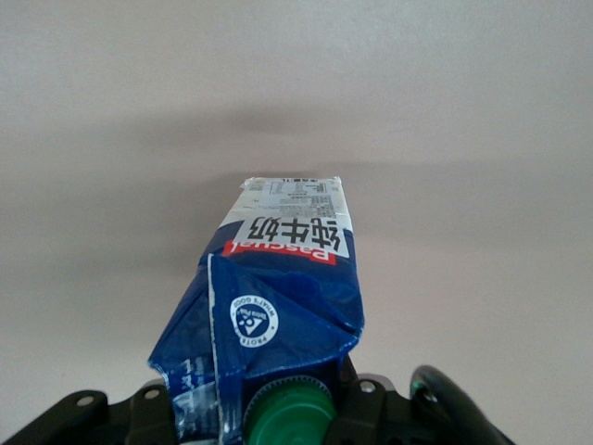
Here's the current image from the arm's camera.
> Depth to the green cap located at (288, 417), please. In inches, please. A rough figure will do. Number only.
4
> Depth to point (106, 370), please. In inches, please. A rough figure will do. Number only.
18
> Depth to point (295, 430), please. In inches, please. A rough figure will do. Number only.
4
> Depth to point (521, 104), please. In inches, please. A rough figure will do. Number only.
13
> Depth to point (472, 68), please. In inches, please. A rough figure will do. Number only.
12
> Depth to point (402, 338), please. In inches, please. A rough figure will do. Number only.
17
